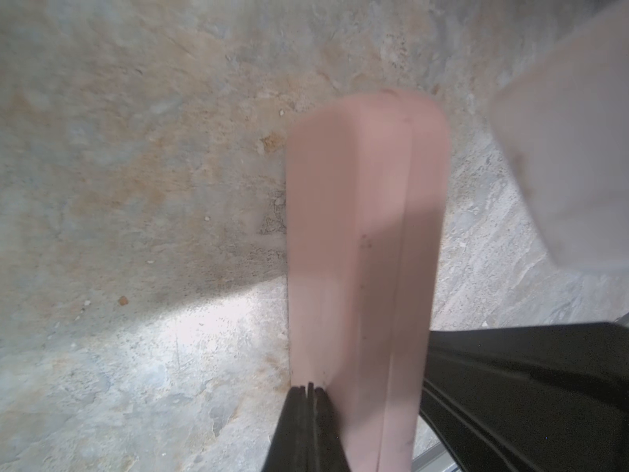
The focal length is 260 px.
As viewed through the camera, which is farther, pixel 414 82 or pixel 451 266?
pixel 451 266

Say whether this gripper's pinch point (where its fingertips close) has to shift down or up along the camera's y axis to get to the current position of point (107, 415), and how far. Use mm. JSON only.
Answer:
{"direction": "down", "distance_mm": 20}

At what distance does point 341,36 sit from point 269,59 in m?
0.032

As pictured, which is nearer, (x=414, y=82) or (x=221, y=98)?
(x=221, y=98)

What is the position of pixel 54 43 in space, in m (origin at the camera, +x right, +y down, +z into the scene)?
(-0.078, -0.054, 0.080)

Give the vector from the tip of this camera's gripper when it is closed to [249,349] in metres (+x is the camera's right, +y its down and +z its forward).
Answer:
(-0.032, -0.001, 0.037)

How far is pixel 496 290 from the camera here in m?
0.200

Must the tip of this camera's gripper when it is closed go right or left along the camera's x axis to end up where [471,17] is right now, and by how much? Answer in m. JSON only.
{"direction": "right", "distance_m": 0.077}

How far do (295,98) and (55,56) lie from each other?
76 mm

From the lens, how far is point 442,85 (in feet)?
0.443

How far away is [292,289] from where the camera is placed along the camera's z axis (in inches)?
4.94

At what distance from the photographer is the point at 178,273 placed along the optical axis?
0.109 meters

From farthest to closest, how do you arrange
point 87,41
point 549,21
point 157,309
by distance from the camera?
1. point 549,21
2. point 157,309
3. point 87,41

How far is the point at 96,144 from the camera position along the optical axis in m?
0.089

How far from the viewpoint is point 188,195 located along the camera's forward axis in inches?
4.08

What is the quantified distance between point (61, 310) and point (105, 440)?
6.2 centimetres

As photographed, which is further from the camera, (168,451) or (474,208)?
(474,208)

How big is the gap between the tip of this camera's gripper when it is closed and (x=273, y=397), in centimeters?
6.2

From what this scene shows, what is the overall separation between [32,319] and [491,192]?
9.20 inches

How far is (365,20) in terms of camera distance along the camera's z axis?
0.113m

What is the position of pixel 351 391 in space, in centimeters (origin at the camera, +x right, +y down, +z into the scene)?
(1.2, 4.6, 8.2)

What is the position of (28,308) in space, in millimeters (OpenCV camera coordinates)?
(-103, 24, 93)

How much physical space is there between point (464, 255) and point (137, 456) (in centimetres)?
21.0

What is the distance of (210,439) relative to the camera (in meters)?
0.135

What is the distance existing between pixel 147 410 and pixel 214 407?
30 mm

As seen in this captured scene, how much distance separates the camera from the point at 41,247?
0.090 m

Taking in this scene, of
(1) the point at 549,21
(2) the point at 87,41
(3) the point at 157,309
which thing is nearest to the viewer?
(2) the point at 87,41
